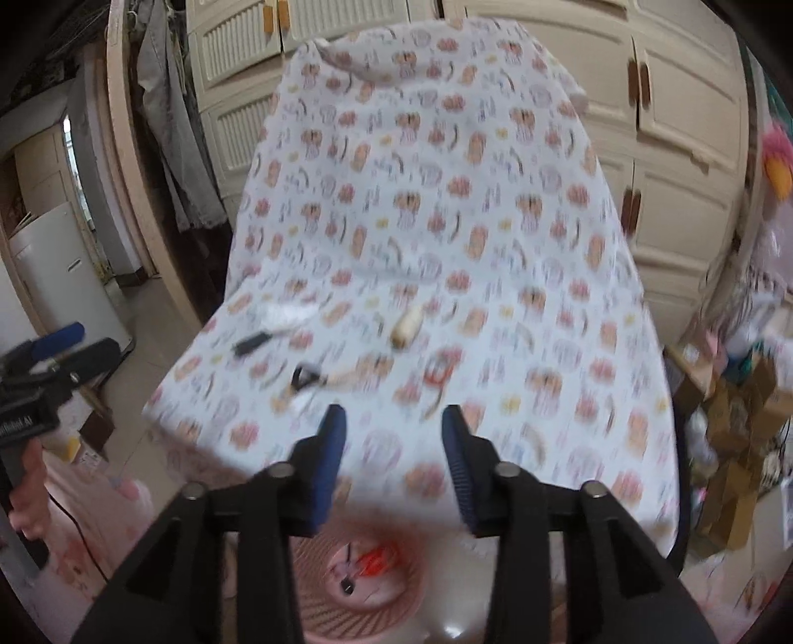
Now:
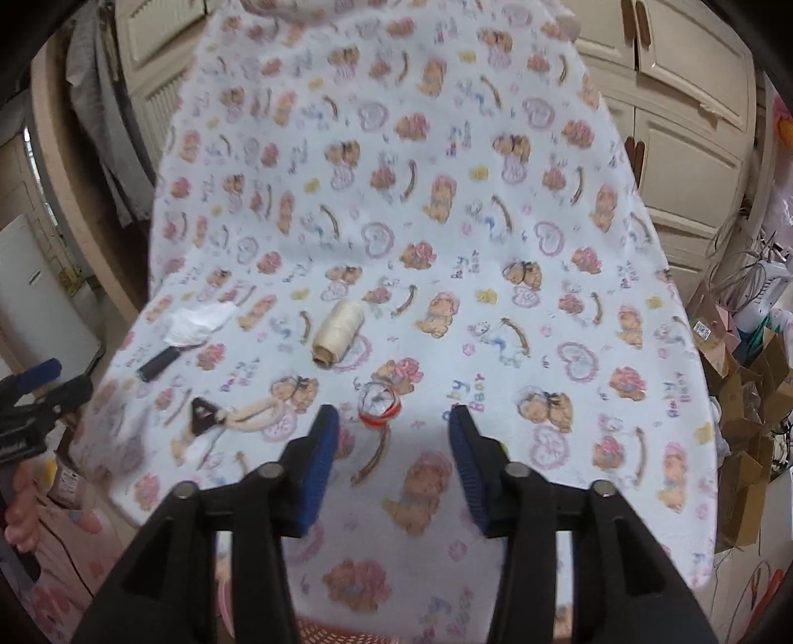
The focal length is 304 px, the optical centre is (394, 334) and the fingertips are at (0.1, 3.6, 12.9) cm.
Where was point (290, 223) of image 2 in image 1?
[361, 249]
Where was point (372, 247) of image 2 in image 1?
[426, 273]
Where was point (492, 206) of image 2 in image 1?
[513, 248]
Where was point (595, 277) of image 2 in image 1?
[585, 301]
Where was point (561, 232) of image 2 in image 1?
[561, 268]
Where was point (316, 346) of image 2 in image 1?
[394, 336]
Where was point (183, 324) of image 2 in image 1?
[275, 315]
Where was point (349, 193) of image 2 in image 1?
[411, 232]
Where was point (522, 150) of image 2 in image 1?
[536, 207]
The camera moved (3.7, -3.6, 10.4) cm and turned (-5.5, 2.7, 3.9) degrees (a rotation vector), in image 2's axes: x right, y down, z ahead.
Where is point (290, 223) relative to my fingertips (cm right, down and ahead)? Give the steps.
Match in image 1: (361, 249)
Lens distortion: too large to triangulate
Depth ≈ 30.0 cm
Right of the camera ≈ -11.3 cm
Down from the camera ≈ -12.1 cm
Offset = (right, down, depth) - fingertips = (-11.3, -12.1, 30.0) - (0.1, 3.6, 12.9) = (-11.4, -15.7, 17.1) cm
Between the fingers? no
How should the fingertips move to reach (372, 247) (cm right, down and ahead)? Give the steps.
Match in image 1: (426, 273)
Lens distortion: small
Without the rotation = (426, 273) rotated by (5.5, -2.7, -3.9) degrees = (407, 241)
Disparity in x = 407 - 372 = 35 px
Pixels from centre = 407 - 394 = 13 px
Depth = (focal length * move right - pixels from centre * move ahead) / disparity = (304 * 3.7 - 13 * 10.4) / 35 = (1124.8 - 135.2) / 35 = 989.6 / 35 = 28.3 cm
Right of the camera ≈ -2.0 cm
Down from the camera ≈ -8.4 cm
Offset = (right, down, depth) - fingertips = (-2.0, -8.4, 28.3) - (0.1, 3.6, 12.9) = (-2.1, -12.0, 15.4) cm
Between the fingers? no
